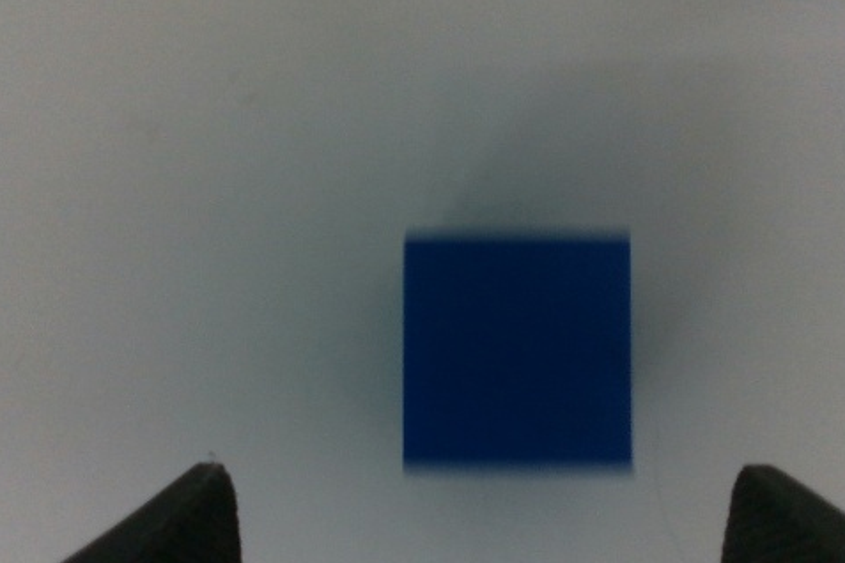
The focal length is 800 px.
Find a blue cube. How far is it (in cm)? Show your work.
Pixel: (516, 353)
Edges: (517, 234), (517, 468)
Apparent span = 468 - 234 = 234 px
Real span: about 5.1 cm
Distance from the camera = focal length * real span / apparent span = 800 * 5.1 / 234 = 17.4 cm
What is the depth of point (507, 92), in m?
0.231
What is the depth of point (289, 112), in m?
0.233
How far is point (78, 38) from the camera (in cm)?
23.5
